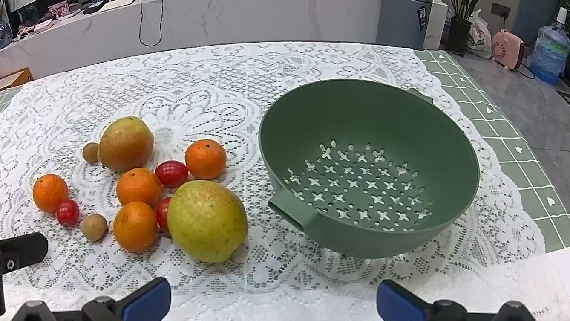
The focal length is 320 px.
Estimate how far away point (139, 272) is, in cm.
27.1
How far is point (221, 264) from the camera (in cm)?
27.8
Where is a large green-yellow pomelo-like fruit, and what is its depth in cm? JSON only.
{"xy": [207, 215], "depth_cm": 24.0}
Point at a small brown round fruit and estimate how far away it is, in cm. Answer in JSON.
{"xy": [93, 227], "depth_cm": 28.0}
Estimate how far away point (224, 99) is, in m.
0.444
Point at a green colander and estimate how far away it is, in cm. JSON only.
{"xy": [370, 169], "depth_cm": 34.8}
